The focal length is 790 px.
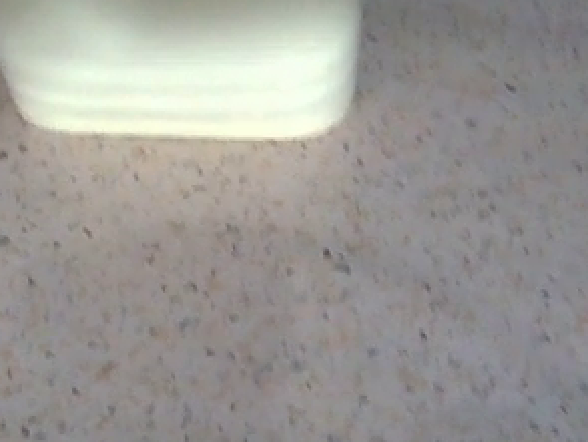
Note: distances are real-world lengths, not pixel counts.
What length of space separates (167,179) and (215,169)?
16mm

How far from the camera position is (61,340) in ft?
0.698

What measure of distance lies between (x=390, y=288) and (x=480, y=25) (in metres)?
0.145

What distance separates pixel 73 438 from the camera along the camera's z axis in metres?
0.192

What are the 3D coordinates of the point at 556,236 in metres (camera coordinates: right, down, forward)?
(0.081, 0.005, 0.237)

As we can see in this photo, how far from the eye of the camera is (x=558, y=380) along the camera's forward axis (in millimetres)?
201

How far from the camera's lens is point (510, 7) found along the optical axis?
0.329 m

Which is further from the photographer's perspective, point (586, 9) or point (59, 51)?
point (586, 9)

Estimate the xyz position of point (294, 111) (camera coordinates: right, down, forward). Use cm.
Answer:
(0.1, -3.5, 26.1)

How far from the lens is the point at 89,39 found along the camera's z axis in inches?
9.68

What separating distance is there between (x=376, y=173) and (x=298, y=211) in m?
0.031

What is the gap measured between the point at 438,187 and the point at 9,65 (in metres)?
0.141

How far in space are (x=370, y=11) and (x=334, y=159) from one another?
0.093 metres

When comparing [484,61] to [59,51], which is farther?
[484,61]

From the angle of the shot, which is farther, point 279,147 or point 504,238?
point 279,147

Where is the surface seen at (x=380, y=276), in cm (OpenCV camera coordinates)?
(2.5, 1.6, 22.7)

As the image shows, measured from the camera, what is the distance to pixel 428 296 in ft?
0.726

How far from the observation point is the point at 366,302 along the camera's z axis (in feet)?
0.723

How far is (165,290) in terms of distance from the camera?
0.736 feet

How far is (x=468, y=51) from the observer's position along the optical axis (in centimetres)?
30.7

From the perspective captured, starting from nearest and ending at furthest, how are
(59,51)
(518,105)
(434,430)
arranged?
1. (434,430)
2. (59,51)
3. (518,105)

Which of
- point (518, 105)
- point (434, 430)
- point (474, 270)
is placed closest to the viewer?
point (434, 430)

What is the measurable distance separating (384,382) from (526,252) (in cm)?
6.5
